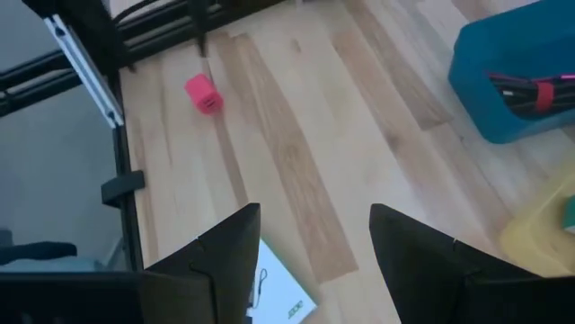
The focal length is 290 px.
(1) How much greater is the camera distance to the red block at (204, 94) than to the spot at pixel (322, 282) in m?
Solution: Taking the spot at pixel (322, 282) as the reference, the red block at (204, 94) is farther away by 0.074 metres.
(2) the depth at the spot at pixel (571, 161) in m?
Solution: Looking through the camera, the spot at pixel (571, 161) is about 0.305 metres away.
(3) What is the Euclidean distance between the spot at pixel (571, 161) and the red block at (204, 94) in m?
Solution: Straight-line distance, the spot at pixel (571, 161) to the red block at (204, 94): 0.425 metres.
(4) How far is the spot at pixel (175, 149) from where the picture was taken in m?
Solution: In this image, the depth of the spot at pixel (175, 149) is roughly 0.395 metres.
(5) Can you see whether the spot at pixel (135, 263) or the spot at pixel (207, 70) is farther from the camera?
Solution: For the spot at pixel (135, 263) versus the spot at pixel (207, 70), the deeper object is the spot at pixel (207, 70).
